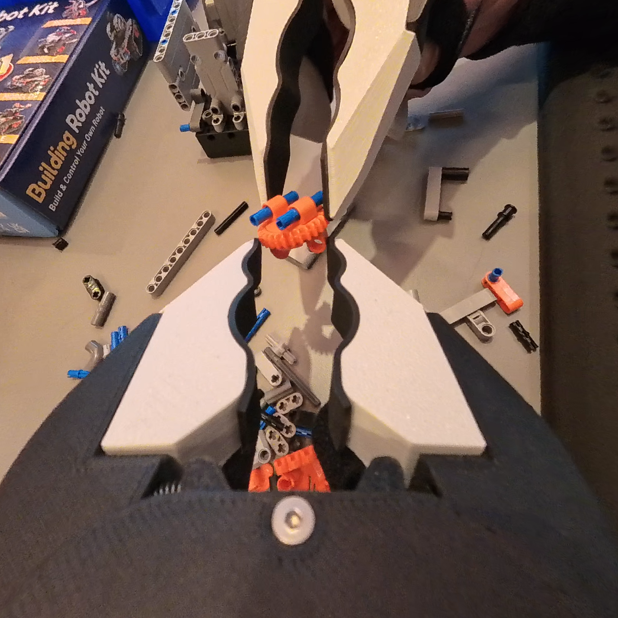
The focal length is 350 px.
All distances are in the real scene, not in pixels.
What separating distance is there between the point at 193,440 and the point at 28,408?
0.231m

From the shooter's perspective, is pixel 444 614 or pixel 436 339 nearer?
pixel 444 614

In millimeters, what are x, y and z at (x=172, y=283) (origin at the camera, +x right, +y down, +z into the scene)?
(-96, -20, 238)

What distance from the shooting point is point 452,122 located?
0.240 metres

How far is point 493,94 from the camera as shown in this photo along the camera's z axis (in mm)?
241

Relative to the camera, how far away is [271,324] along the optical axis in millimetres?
216

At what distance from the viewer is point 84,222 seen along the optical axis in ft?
0.886

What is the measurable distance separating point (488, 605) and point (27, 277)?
12.97 inches

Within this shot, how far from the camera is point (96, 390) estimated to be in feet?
0.238

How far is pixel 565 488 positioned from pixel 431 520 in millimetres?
25

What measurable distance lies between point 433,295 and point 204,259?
15.2 centimetres

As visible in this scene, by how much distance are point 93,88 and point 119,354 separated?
12.15 inches

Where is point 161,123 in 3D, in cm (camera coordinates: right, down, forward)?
(-13.3, -16.8, 29.3)

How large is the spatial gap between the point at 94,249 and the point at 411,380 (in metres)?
0.269

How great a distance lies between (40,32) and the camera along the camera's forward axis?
271 millimetres

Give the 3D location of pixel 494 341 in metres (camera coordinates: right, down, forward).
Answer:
(0.098, 0.015, 0.191)

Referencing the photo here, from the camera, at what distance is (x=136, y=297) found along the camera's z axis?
0.239 m

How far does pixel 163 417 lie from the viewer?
6.8 cm

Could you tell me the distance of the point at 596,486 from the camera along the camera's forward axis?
15.1 centimetres
